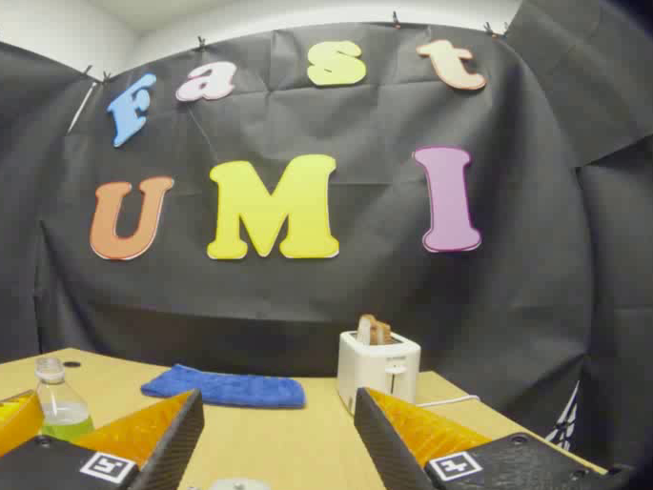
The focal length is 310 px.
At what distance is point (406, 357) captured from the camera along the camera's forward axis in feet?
1.59

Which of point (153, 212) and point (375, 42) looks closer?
point (153, 212)

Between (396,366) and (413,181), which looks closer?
(396,366)

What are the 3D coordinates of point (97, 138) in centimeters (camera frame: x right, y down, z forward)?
(-92.3, -52.7, 92.4)

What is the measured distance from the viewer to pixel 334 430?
0.44 m

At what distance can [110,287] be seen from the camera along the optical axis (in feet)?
2.47

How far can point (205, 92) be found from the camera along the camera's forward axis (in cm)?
90.5

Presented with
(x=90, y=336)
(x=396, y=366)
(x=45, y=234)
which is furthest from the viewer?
(x=45, y=234)

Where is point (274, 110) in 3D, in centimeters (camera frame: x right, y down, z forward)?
(-15.0, -48.4, 86.1)

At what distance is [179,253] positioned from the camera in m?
0.77

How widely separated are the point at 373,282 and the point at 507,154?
56.4 cm

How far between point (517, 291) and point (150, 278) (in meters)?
1.01

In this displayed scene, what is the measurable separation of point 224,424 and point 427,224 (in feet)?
2.16

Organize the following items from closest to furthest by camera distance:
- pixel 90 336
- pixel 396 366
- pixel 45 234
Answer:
pixel 396 366 < pixel 90 336 < pixel 45 234

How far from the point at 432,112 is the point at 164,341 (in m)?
1.07

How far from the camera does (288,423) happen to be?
1.509 ft

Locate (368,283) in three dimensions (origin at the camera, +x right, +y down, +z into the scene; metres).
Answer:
(0.102, 0.104, 0.719)

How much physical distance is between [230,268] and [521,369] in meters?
0.86

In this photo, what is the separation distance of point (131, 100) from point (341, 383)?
139.5 centimetres

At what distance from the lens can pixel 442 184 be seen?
2.323 feet

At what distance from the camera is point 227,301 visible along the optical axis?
735mm

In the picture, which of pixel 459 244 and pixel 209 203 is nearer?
pixel 459 244

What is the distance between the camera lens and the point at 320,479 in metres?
0.29
